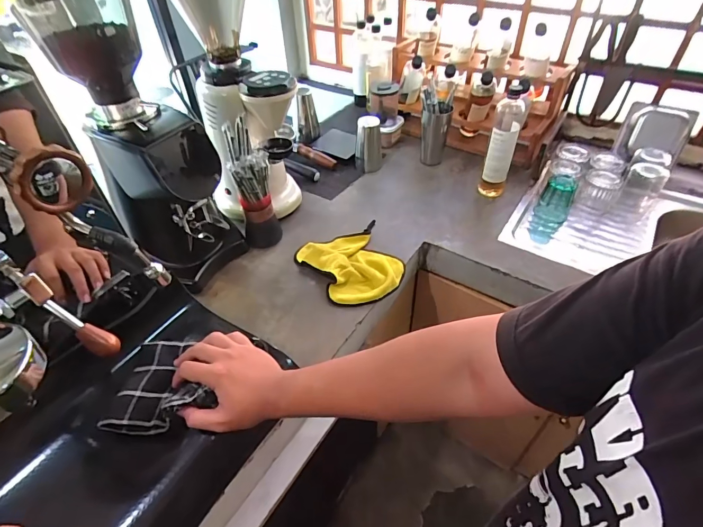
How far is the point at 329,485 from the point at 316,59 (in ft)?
5.191

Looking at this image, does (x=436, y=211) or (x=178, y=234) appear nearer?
(x=178, y=234)

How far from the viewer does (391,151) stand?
4.040 ft

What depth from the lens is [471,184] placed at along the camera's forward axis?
3.569ft

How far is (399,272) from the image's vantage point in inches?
34.34

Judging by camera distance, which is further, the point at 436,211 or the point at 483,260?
the point at 436,211

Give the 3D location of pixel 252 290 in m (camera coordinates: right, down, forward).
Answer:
(-0.213, 0.057, 0.849)

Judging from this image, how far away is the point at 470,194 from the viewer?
107.1 centimetres

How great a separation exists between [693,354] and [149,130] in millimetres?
736

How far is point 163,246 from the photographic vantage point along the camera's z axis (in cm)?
81.9

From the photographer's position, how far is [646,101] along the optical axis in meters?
1.121

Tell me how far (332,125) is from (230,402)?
1.056m

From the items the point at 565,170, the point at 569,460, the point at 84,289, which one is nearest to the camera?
the point at 569,460

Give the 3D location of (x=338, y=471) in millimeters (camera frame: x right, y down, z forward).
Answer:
(-42, 670, 1275)

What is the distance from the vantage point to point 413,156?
1229mm

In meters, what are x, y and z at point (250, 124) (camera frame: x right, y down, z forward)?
(-0.225, -0.309, 0.876)

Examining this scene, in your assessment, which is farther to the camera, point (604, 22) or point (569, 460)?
point (604, 22)

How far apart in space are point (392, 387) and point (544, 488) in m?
0.158

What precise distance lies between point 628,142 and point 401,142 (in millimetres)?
636

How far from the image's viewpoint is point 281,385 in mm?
470

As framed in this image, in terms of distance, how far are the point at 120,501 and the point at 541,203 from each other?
1.042m

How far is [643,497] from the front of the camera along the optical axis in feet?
0.790

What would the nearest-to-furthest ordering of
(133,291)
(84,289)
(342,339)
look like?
(133,291) → (84,289) → (342,339)
